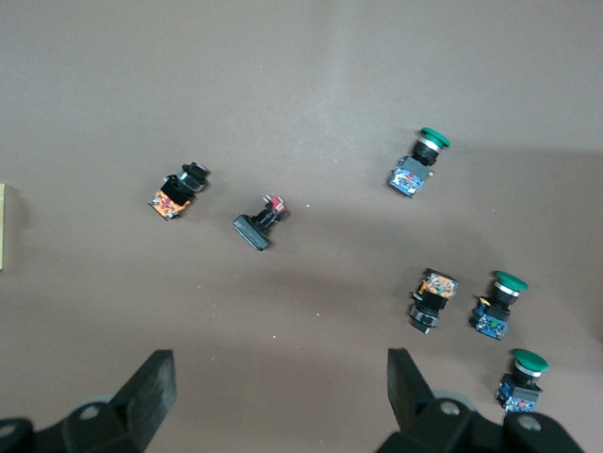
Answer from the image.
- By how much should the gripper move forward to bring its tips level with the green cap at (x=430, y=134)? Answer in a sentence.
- Looking down the gripper's axis, the fingertips are behind the green cap at (x=430, y=134) by 26.7 cm.
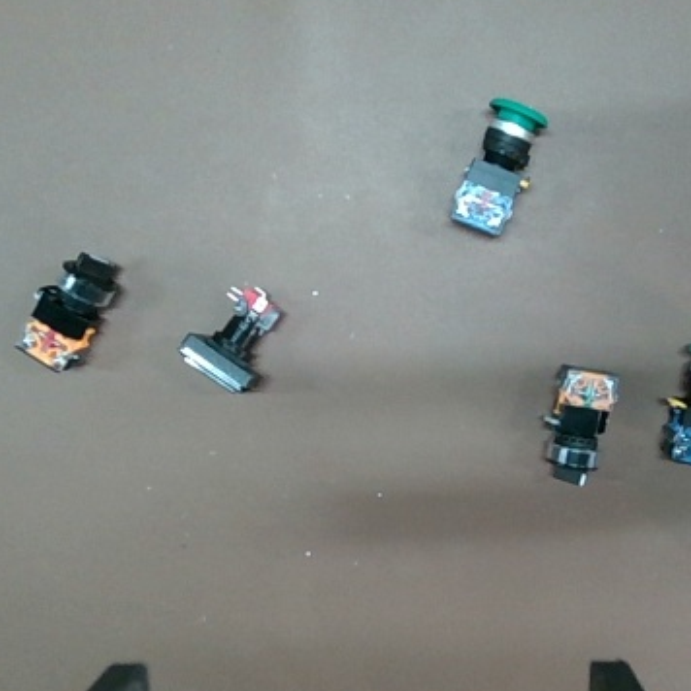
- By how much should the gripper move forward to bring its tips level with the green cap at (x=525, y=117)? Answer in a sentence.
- Looking down the gripper's axis, the fingertips are behind the green cap at (x=525, y=117) by 31.1 cm.
